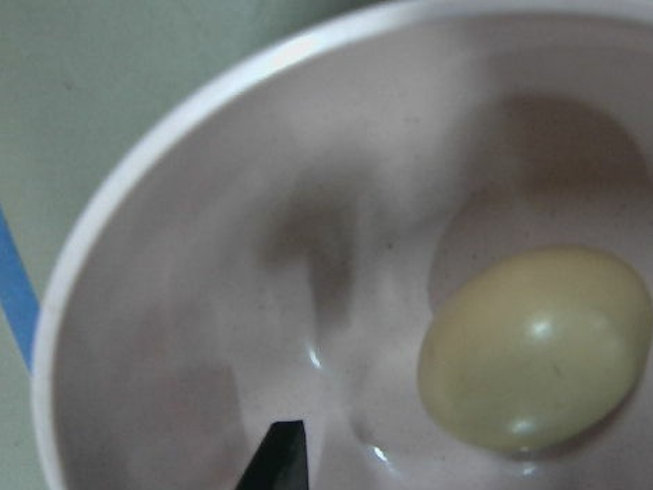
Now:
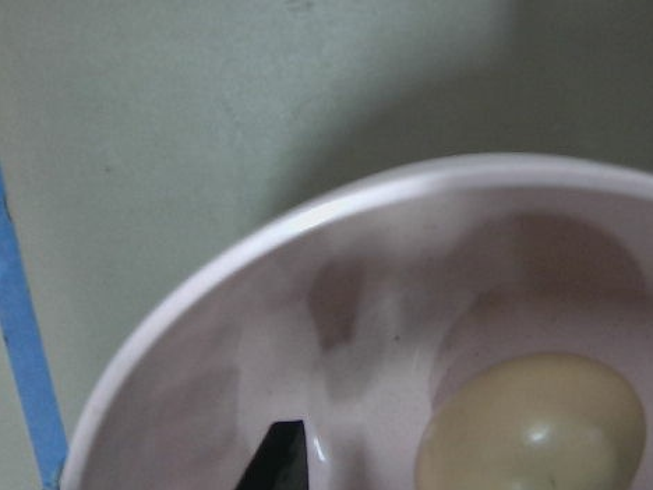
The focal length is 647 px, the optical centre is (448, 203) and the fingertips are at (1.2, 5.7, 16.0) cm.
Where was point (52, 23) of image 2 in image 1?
out of view
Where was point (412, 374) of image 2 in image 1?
[409, 283]
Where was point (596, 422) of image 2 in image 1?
[601, 310]
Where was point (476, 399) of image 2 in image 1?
[475, 298]
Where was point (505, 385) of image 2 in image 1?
[504, 281]
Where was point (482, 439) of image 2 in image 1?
[482, 335]
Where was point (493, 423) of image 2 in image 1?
[493, 319]
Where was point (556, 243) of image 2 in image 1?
[548, 129]
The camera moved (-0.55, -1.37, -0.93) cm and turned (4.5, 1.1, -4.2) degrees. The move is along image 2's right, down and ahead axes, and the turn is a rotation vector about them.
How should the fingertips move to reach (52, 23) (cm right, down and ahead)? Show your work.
In image 1: out of view, so can't triangulate
Depth by eye ≈ 14.9 cm
Right of the camera = (x − centre x) × depth / focal length = (52 − 448) × 14.9 / 647 = -9.1 cm
Down from the camera = (y − centre y) × depth / focal length = (23 − 203) × 14.9 / 647 = -4.1 cm
From the fingertips = (right, down, depth) − fingertips = (-9.1, -4.1, 14.9) − (1.2, 5.7, 16.0) = (-10.3, -9.8, -1.1) cm
Between the fingers? no
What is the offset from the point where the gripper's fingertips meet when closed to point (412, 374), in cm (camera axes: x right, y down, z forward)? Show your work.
In image 1: (409, 283)
Lens distortion: small
Without the rotation = (409, 283) rotated by (-4.5, -1.1, 4.2) degrees = (388, 332)
Shift in y = 332 − 374 = -42 px
Pixels from centre = 332 − 203 = 129 px
Depth = (focal length × move down − pixels from centre × move ahead) / shift = (647 × (-1.37) − 129 × (-0.93)) / (-42) = (-886.39 − (-119.97)) / (-42) = -766.42 / (-42) = 18.2 cm
Right of the camera = (x − centre x) × depth / focal length = (412 − 448) × 18.2 / 647 = -1.0 cm
Down from the camera = (y − centre y) × depth / focal length = (374 − 203) × 18.2 / 647 = 4.8 cm
From the fingertips = (right, down, depth) − fingertips = (-1.0, 4.8, 18.2) − (1.2, 5.7, 16.0) = (-2.2, -0.9, 2.2) cm
Between the fingers? no
